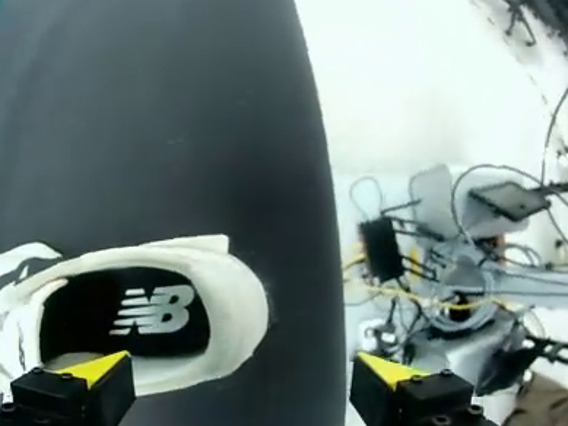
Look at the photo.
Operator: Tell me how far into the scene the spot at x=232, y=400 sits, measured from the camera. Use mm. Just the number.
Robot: 208
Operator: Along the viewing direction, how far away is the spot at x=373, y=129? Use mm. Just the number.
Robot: 1146
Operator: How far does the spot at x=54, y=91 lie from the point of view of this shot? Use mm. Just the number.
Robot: 210
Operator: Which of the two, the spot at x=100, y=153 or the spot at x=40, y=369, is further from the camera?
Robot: spot at x=100, y=153
